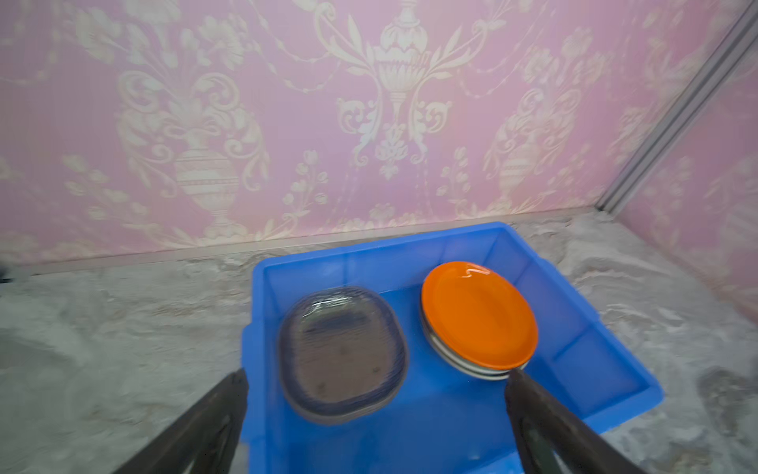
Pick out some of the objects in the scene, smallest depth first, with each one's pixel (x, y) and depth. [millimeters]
1. blue plastic bin: [442, 418], 296 mm
2. dark gray plate: [343, 356], 317 mm
3. orange plate: [477, 313], 360 mm

